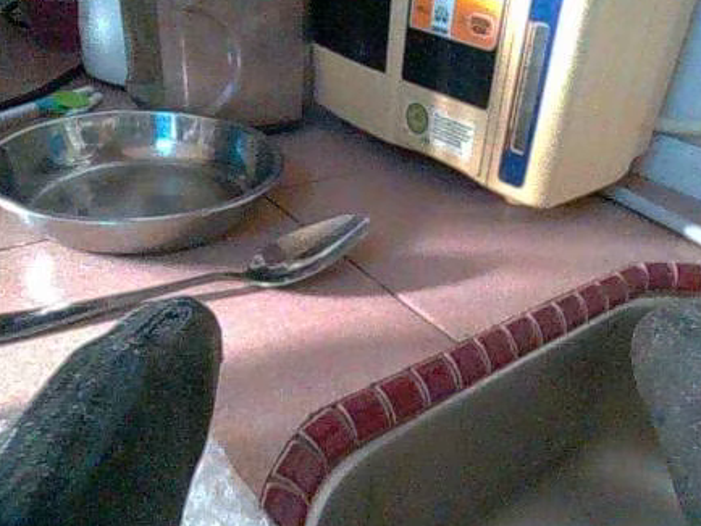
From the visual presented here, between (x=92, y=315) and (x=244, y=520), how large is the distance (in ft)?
0.494

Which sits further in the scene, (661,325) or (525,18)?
(525,18)

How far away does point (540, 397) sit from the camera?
33.2cm

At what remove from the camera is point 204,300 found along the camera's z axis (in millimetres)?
306

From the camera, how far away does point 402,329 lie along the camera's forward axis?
299 millimetres

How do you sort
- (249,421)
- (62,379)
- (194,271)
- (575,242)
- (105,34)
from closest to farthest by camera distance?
(62,379) < (249,421) < (194,271) < (575,242) < (105,34)

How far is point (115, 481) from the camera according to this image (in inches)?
2.58

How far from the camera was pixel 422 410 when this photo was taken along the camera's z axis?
0.270 metres

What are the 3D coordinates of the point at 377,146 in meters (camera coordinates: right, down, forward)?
(0.020, -0.086, 0.480)

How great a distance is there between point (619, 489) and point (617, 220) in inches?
6.79

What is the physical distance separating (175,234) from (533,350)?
18.8 cm

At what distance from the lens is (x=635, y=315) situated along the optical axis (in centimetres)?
36.1

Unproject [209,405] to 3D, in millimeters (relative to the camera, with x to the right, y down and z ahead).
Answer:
(-20, 21, 93)

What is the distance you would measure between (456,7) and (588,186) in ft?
0.432

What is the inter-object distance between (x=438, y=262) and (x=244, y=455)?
0.539ft

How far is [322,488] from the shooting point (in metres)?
0.235

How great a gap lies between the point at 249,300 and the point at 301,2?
0.245 m

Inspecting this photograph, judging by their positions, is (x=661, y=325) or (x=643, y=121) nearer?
(x=661, y=325)

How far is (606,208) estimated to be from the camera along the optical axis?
1.378 ft

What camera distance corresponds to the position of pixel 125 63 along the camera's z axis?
53.9cm

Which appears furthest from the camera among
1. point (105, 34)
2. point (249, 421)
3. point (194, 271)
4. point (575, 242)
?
point (105, 34)

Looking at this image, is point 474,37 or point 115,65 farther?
point 115,65

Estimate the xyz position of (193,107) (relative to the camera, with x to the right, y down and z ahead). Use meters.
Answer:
(-0.107, -0.105, 0.449)
